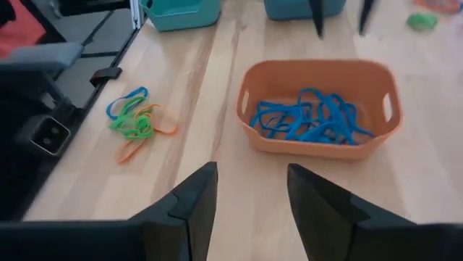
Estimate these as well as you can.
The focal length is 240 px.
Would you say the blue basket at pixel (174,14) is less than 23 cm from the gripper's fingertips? No.
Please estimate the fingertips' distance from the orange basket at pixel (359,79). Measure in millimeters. 219 mm.
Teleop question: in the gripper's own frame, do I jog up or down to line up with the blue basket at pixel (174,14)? Up.
